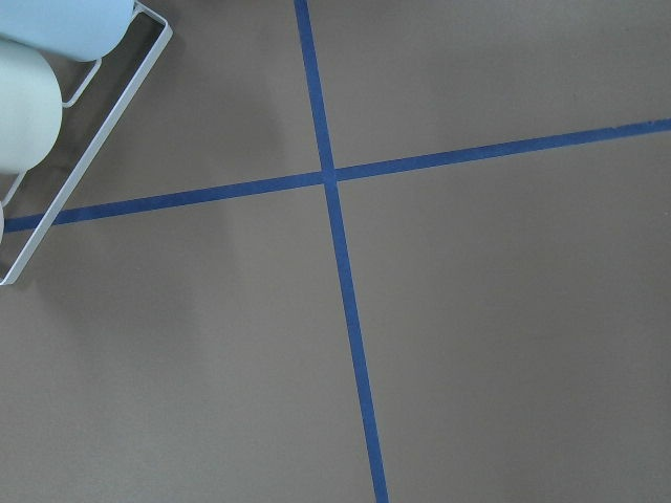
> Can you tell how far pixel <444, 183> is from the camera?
Approximately 15.5 in.
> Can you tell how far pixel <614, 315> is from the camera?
Approximately 16.0 in.
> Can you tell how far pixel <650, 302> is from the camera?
Approximately 16.1 in.
